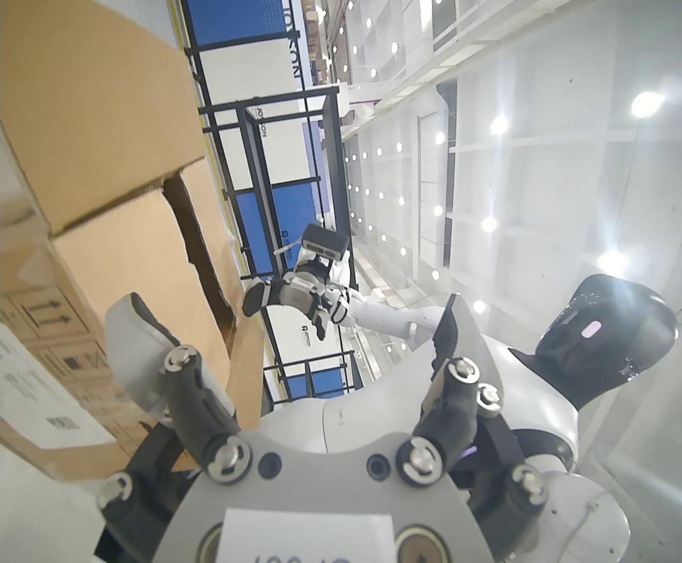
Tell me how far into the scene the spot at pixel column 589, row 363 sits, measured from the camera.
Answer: ~43.7cm
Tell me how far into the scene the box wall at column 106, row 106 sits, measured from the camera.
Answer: ~14.0cm
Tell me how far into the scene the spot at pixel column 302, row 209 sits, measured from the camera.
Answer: ~309.5cm
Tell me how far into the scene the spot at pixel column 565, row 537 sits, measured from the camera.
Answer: ~25.7cm
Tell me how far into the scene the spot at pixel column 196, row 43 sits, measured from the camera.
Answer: ~230.3cm
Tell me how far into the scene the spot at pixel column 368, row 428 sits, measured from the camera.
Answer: ~49.0cm
